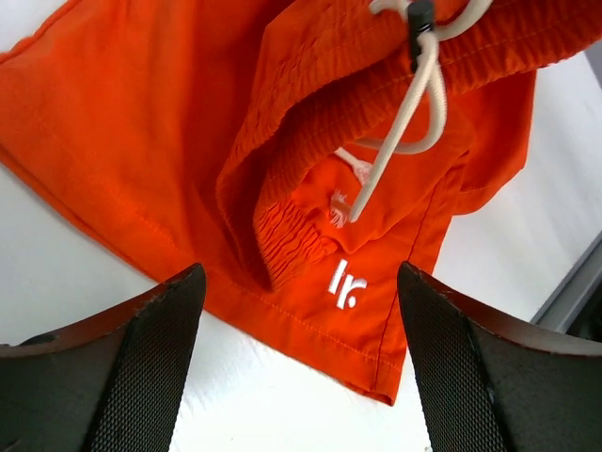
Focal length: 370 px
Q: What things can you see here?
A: I can see an orange-red garment with white cords and white markings, a pale surface, two dark gripper fingers, and a dark object at the right edge.
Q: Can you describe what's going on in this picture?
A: A bright orange-red piece of clothing with a white drawstring lies loosely folded on a pale, smooth surface. Two dark gripper fingers reach in from the bottom of the view, on either side of the garment's lower edge. A dark, blurry object is partly visible at the right edge.
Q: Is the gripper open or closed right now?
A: The gripper is open, with a wide gap between its two fingers.
Q: Order the orange shorts near (122, 122) and the small white logo near (347, 283) by distance to the camera: which is closest? Tell me briefly.
A: The orange shorts, by the look of it.
Q: Of the two, point (356, 265) and point (462, 17), which is closest to the camera? Tell me briefly.
A: Point (462, 17) is nearer the lens.
